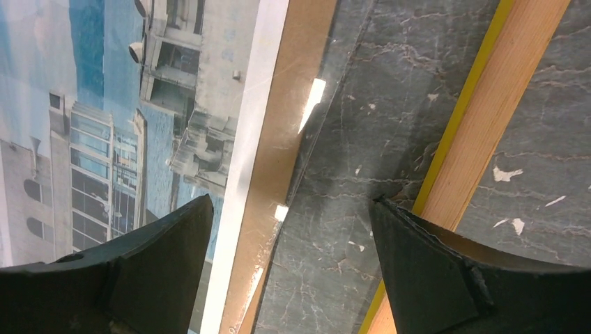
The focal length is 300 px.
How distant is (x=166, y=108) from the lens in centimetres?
17.6

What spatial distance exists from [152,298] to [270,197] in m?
0.090

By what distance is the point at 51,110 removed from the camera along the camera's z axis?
0.207 metres

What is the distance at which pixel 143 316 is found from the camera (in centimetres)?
8.1

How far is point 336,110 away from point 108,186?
0.549ft

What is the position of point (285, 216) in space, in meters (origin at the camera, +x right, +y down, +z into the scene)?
(-0.005, 0.028, 0.171)

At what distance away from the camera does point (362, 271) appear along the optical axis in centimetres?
16.5

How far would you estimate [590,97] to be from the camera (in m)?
0.115

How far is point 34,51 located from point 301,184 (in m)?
0.198

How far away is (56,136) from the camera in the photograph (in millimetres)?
212

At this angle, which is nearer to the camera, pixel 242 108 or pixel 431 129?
pixel 431 129

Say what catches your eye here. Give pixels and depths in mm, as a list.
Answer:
- frame rail (495, 104): 121 mm
- backing sheet (293, 125): 154 mm

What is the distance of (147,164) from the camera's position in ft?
0.628

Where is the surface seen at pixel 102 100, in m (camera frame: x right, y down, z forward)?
(-0.121, -0.043, 0.190)

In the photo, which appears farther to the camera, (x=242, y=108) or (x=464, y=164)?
(x=242, y=108)

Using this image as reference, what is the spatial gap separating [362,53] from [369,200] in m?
0.071

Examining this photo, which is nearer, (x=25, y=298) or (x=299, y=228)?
(x=25, y=298)

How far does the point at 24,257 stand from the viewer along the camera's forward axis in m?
0.265
